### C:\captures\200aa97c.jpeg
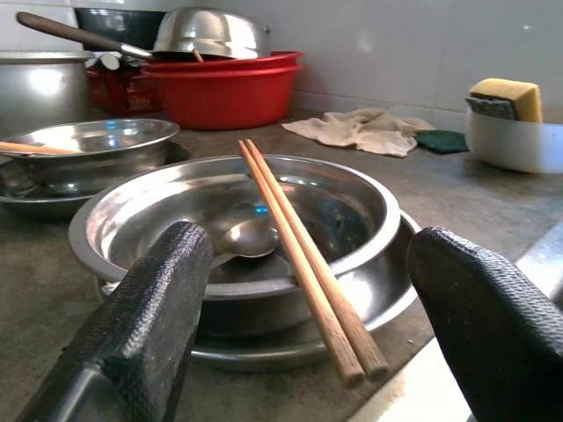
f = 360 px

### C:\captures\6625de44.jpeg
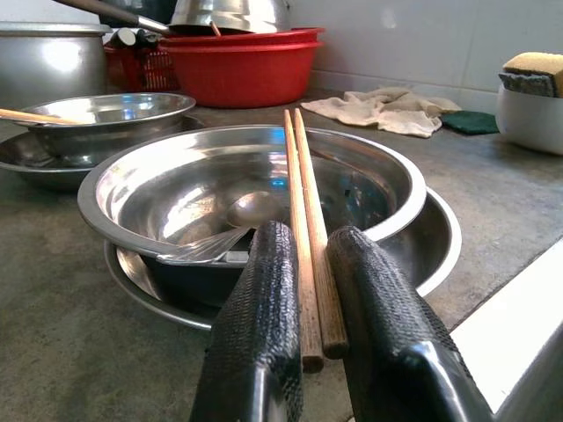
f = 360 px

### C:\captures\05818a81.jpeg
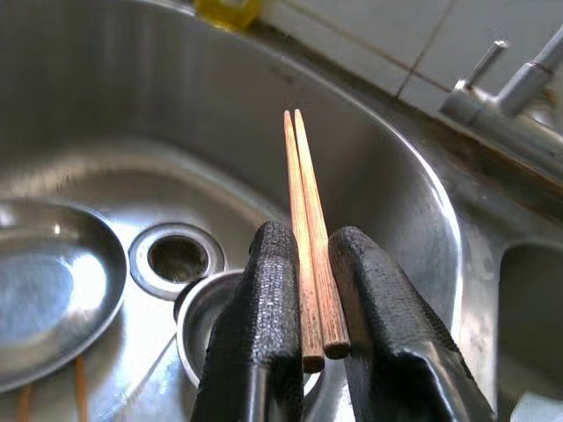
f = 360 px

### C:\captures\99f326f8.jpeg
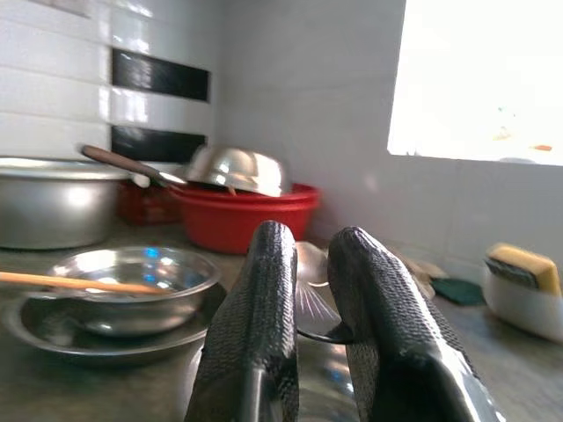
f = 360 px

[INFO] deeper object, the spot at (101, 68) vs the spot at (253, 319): spot at (101, 68)
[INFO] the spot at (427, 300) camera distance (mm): 67
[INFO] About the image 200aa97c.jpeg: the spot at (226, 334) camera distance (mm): 135
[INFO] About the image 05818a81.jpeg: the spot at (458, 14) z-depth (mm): 333
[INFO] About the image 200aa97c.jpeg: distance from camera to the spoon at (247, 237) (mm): 238
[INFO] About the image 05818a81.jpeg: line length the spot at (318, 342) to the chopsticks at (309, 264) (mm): 28
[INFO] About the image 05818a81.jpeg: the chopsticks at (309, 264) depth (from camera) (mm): 100
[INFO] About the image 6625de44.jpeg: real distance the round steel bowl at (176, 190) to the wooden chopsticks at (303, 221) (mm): 119
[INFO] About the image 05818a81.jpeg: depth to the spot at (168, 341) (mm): 352
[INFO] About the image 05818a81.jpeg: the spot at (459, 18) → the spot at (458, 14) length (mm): 4
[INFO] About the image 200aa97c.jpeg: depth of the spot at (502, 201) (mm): 310
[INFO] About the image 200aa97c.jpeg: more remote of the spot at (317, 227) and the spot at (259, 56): spot at (259, 56)
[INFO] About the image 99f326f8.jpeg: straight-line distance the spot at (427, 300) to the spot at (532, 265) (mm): 383
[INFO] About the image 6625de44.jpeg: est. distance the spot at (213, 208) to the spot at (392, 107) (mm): 400
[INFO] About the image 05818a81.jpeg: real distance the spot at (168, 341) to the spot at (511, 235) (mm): 325
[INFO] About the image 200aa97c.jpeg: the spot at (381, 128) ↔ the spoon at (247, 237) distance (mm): 381
